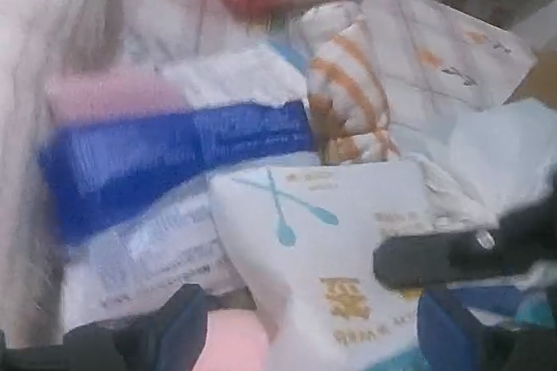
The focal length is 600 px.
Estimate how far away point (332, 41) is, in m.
0.31
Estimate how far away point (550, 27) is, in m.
1.73
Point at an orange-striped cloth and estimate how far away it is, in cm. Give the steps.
Position in the image: (346, 92)
Opposite edges: (308, 91), (378, 77)
Size in the image = √((378 - 308)² + (91 - 77)²) = 71 px
True size ≈ 3.9 cm
Depth = focal length × true size / size in the image = 600 × 3.9 / 71 = 33.0 cm
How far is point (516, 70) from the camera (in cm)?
72.1
